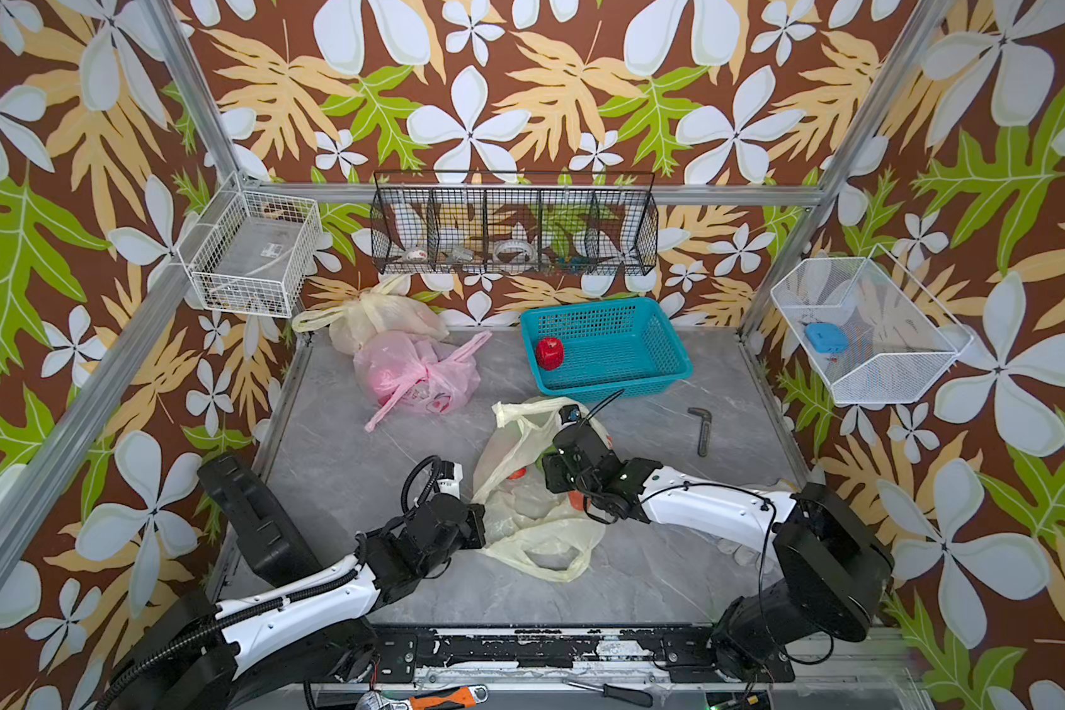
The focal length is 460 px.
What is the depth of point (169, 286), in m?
0.719
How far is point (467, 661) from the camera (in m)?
0.759
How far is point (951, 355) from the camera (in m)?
0.671
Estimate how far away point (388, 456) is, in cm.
101.1
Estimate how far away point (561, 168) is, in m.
0.921
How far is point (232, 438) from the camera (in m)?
0.941
